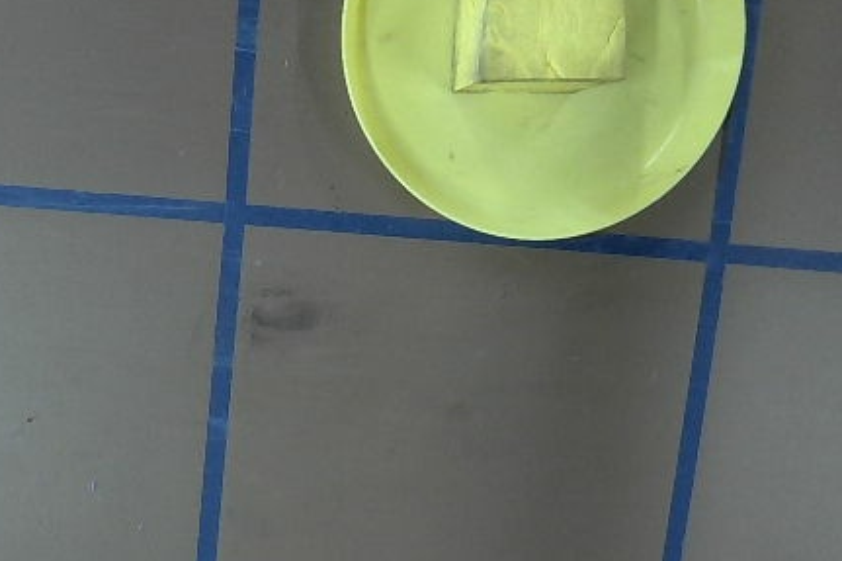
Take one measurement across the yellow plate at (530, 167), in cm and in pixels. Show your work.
True size ≈ 18.2 cm
Edges: (342, 35), (743, 35)
Size in the image = 743 − 342 = 401 px
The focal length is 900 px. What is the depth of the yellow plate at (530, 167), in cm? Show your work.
Distance = focal length × true size ÷ size in the image = 900 × 18.2 ÷ 401 = 40.8 cm
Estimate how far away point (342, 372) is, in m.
0.44
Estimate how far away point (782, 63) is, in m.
0.43
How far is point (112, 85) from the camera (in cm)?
42.2
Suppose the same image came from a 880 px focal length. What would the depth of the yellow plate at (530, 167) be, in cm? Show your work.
Distance = focal length × true size ÷ size in the image = 880 × 18.2 ÷ 401 = 39.9 cm
